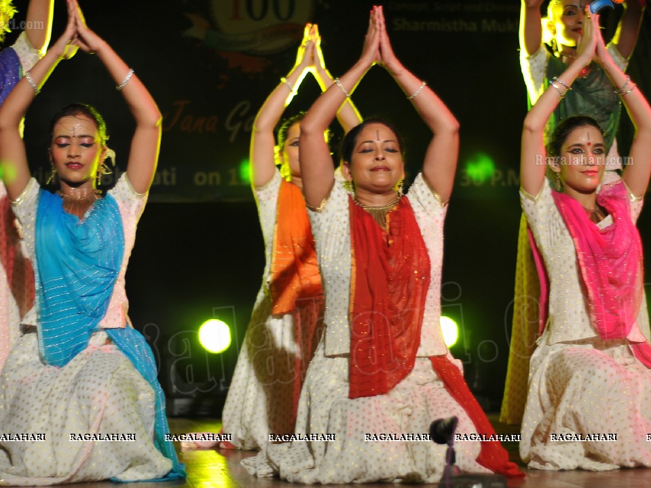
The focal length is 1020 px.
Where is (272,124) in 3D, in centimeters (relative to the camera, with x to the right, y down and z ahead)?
(-25, -56, 478)

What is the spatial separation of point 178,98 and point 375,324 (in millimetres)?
2834

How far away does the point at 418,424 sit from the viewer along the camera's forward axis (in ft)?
12.5

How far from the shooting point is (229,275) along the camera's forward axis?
6.60 m

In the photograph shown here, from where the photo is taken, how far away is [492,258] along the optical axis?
22.2 feet

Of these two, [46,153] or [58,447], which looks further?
[46,153]

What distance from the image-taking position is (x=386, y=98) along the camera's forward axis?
21.1ft

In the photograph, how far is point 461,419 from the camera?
12.6ft

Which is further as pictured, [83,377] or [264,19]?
[264,19]

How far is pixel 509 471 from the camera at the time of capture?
3.79 metres

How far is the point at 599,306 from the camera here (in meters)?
4.46

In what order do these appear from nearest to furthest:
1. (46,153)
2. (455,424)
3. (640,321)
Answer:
(455,424) < (640,321) < (46,153)

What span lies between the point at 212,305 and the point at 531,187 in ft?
8.80

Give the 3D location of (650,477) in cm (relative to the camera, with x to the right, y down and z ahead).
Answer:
(122, 87, 380)

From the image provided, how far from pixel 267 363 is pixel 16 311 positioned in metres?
1.22

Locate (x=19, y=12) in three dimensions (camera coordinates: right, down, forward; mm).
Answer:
(-1888, -1427, 6337)

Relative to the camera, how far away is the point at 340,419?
150 inches

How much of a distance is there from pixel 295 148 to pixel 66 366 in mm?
1736

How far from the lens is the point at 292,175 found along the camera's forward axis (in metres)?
5.21

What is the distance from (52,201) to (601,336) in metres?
2.40

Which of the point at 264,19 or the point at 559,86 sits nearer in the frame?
the point at 559,86

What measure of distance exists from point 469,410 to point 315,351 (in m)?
0.83

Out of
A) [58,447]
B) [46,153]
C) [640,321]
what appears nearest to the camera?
[58,447]
